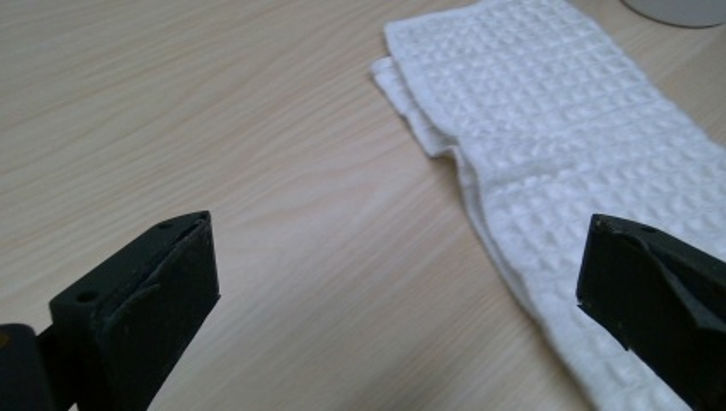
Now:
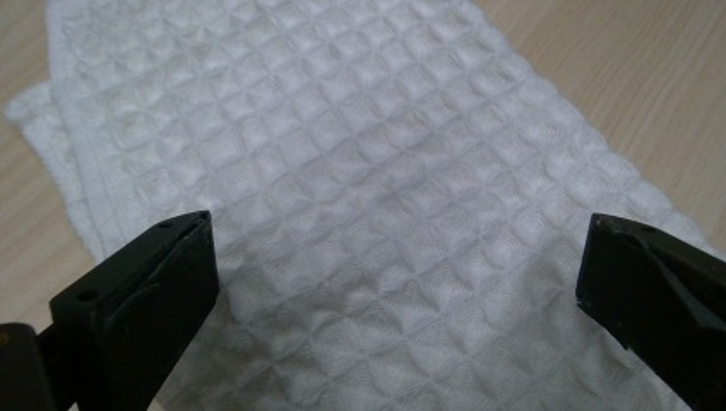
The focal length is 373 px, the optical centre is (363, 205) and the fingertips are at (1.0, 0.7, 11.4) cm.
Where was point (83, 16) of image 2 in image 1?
[405, 31]
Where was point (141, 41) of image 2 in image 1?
[438, 48]
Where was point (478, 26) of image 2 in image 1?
[632, 68]
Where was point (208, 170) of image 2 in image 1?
[482, 108]
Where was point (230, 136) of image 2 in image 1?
[491, 96]
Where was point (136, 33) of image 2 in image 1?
[435, 43]
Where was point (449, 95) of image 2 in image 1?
[613, 98]
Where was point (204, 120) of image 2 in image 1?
[477, 87]
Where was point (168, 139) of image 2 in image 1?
[458, 91]
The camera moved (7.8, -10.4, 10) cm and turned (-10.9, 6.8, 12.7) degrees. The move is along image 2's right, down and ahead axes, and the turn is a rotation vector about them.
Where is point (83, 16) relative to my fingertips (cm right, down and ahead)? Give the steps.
Match in image 1: (405, 31)
Lens distortion: small
Corrected for the turn = (405, 31) rotated by (10.9, -6.8, -12.7) degrees = (311, -65)
Disparity in x = 311 − 83 = 228 px
Pixels from centre = 311 − 363 = -52 px
Depth = (focal length × move right − pixels from centre × move ahead) / disparity = (373 × 7.8 − (-52) × 10) / 228 = (2909.4 − (-520)) / 228 = 3429.4 / 228 = 15.0 cm
Right of the camera ≈ -11.4 cm
Down from the camera ≈ -7.7 cm
From the fingertips = (right, down, depth) − fingertips = (-11.4, -7.7, 15.0) − (1.0, 0.7, 11.4) = (-12.4, -8.4, 3.6) cm
Would the fingertips close on that exact spot? no
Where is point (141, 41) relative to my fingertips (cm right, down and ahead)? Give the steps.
Match in image 1: (438, 48)
Lens distortion: small
Corrected for the turn = (438, 48) rotated by (10.9, -6.8, -12.7) degrees = (351, -50)
Disparity in x = 351 − 141 = 210 px
Pixels from centre = 351 − 363 = -12 px
Depth = (focal length × move right − pixels from centre × move ahead) / disparity = (373 × 7.8 − (-12) × 10) / 210 = (2909.4 − (-120)) / 210 = 3029.4 / 210 = 14.4 cm
Right of the camera = (x − centre x) × depth / focal length = (141 − 363) × 14.4 / 373 = -8.6 cm
Down from the camera = (y − centre y) × depth / focal length = (41 − 205) × 14.4 / 373 = -6.3 cm
From the fingertips = (right, down, depth) − fingertips = (-8.6, -6.3, 14.4) − (1.0, 0.7, 11.4) = (-9.6, -7.0, 3.0) cm
Would the fingertips close on that exact spot? no
